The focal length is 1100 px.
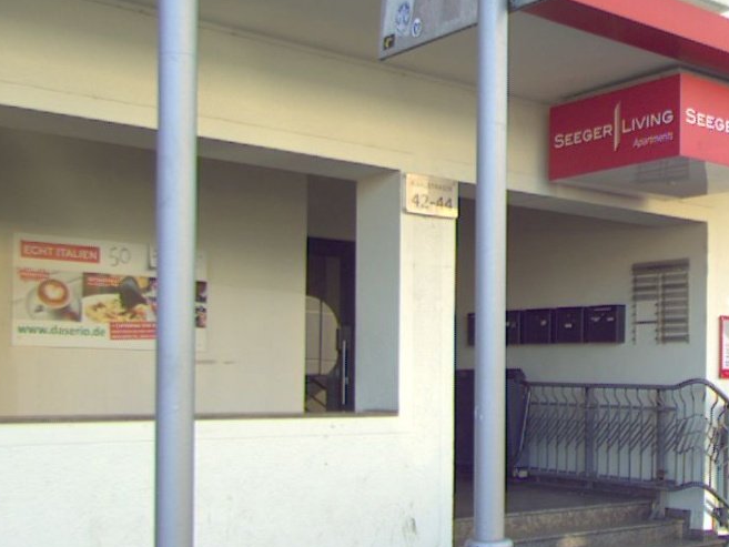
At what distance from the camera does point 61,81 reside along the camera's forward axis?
6.00m

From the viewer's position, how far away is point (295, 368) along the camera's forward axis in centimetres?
891

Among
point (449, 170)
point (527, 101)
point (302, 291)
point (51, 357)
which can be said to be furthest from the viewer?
point (302, 291)

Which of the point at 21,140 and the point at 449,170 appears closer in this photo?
the point at 449,170

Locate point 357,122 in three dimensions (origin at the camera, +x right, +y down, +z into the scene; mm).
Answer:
(-13, -885, 6980)

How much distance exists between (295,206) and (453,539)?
10.1 feet

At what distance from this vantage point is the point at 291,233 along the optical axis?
10880 mm

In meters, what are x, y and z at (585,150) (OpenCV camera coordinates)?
(1.49, -0.80, 7.36)

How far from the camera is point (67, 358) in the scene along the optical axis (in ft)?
26.1

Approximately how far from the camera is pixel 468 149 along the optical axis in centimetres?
742

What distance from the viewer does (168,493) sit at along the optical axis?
6.16m

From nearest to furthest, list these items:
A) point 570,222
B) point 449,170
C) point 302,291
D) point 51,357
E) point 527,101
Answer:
point 527,101 → point 449,170 → point 51,357 → point 302,291 → point 570,222

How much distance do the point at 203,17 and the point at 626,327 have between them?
751 cm

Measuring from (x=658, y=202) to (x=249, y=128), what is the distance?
3466 millimetres

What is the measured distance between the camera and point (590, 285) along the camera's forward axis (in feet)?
32.5

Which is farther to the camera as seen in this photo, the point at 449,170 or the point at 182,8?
the point at 449,170

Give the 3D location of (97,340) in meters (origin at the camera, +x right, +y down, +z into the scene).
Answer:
(-1.82, 0.47, 8.09)

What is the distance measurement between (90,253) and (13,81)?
2402mm

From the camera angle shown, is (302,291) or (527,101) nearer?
(527,101)

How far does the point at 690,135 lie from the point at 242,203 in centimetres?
360

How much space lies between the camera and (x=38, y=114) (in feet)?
20.3

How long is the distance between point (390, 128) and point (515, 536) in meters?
2.86

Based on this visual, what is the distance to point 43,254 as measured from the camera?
7973 millimetres
